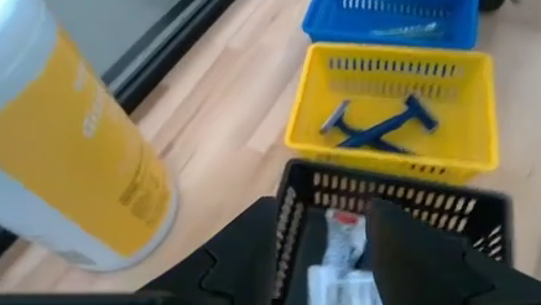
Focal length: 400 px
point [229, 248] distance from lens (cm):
7.6
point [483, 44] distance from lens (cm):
40.2
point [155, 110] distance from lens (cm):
42.2
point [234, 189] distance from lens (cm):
35.7
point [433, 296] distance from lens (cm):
6.7
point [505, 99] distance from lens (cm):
36.2
